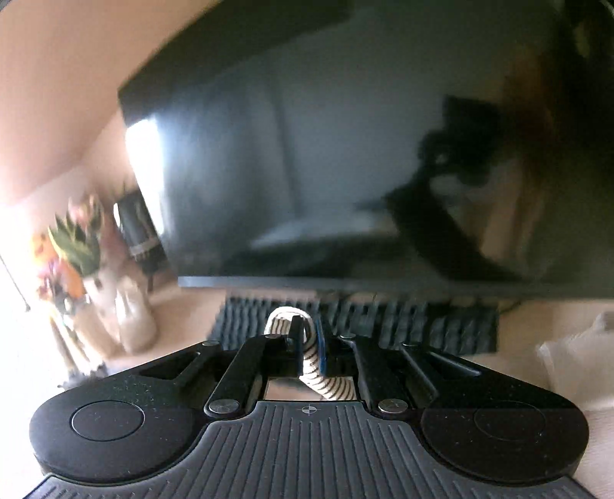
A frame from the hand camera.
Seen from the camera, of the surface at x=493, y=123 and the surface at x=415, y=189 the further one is the surface at x=415, y=189.
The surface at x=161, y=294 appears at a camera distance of 27.3 inches.
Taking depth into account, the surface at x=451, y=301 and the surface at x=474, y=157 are 7.2 inches apart.
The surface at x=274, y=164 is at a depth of 13.9 inches.
